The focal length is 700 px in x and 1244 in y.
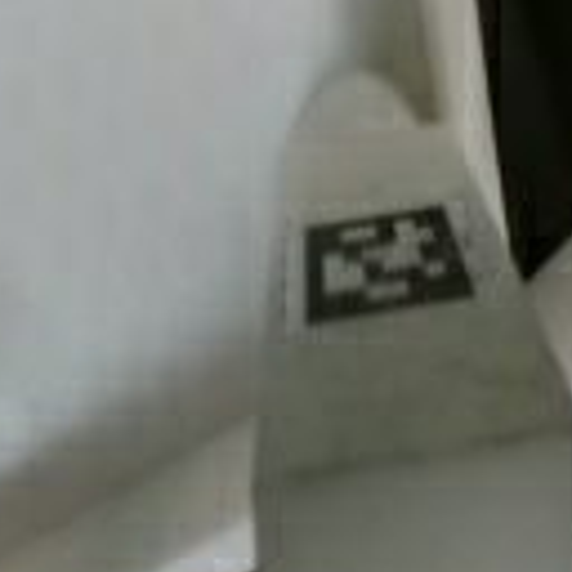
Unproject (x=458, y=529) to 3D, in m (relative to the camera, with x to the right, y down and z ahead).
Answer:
(0.014, 0.011, 0.055)

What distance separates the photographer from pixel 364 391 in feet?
0.201

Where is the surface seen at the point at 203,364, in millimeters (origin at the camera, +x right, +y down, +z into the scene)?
(-18, 10, 157)

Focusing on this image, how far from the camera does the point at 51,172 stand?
0.149 meters

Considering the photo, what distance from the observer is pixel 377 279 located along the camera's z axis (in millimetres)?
75

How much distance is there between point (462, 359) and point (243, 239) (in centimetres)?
9.2

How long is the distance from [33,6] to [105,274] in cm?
3.3

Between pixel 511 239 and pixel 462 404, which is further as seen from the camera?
pixel 511 239

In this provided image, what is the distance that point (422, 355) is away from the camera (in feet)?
0.209

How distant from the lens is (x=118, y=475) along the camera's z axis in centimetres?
16.2

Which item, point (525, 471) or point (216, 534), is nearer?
point (525, 471)

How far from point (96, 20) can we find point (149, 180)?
0.80 inches

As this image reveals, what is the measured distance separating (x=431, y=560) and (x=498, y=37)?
0.335 feet

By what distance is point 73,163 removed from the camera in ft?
0.486

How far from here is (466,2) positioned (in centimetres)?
12.2

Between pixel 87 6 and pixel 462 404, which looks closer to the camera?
pixel 462 404

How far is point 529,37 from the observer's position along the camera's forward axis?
0.143 metres

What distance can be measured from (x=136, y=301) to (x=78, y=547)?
0.033 m

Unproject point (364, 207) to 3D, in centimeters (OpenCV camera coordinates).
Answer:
(1.0, -0.6, 8.8)

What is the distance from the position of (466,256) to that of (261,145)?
0.250ft

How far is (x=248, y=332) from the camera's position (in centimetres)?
15.5
